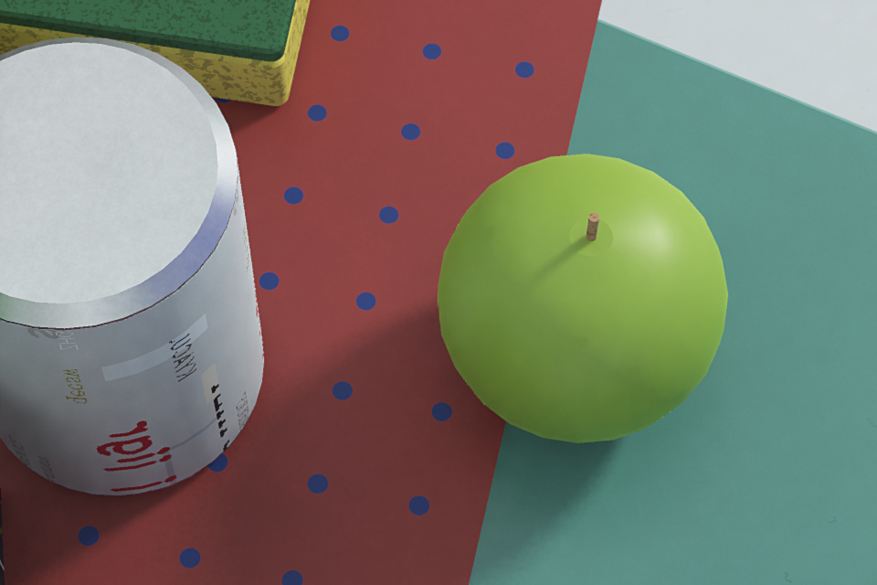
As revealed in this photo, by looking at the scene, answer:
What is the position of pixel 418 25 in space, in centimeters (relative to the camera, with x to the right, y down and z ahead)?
(-0.6, -7.6, 65.7)

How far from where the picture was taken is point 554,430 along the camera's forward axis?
569 millimetres

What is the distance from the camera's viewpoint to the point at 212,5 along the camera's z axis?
623mm

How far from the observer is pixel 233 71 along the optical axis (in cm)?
62.9

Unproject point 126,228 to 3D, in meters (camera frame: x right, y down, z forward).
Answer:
(-0.068, -0.014, 0.504)

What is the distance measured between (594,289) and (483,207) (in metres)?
0.039

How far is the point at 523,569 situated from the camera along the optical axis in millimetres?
587

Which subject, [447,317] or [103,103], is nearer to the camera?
[103,103]

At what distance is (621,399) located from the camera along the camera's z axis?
0.556 metres

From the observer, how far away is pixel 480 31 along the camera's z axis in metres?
0.656

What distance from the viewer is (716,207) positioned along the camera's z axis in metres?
0.633

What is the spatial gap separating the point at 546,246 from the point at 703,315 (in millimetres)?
43

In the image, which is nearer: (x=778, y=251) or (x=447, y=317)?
(x=447, y=317)

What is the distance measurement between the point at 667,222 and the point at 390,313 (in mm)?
92

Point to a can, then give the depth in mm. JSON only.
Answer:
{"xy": [120, 270], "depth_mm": 499}

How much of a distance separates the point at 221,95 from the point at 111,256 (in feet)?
0.490

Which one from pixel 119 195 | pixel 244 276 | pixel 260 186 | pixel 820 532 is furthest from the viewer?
pixel 260 186

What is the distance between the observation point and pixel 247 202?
2.071 feet
